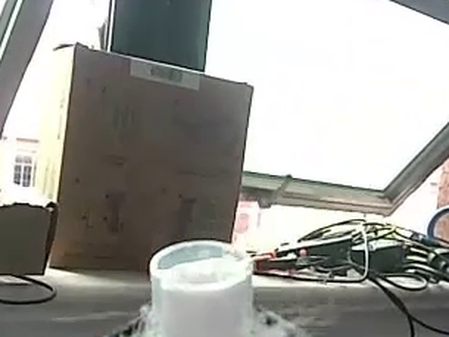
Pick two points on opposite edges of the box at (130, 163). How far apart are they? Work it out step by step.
Actual size ~ 21.2 cm
Edge pixels: (39, 152), (240, 177)
Size in the image = sqrt((240 - 39)**2 + (177 - 152)**2) = 203 px
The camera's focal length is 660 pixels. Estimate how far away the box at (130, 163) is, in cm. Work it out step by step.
Depth = focal length * actual size / size in the image = 660 * 21.2 / 203 = 68.9 cm
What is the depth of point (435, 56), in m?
1.522
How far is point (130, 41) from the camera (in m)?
0.760
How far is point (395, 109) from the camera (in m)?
1.644
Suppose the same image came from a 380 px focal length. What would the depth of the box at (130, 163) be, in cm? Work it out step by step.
Depth = focal length * actual size / size in the image = 380 * 21.2 / 203 = 39.7 cm
